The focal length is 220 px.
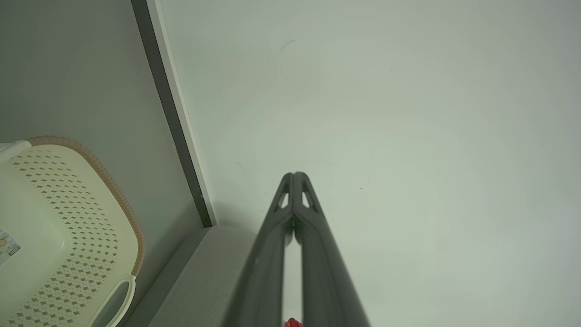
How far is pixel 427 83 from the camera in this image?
32.2cm

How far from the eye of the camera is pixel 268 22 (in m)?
0.33

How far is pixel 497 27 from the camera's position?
0.27 meters

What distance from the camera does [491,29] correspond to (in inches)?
10.67
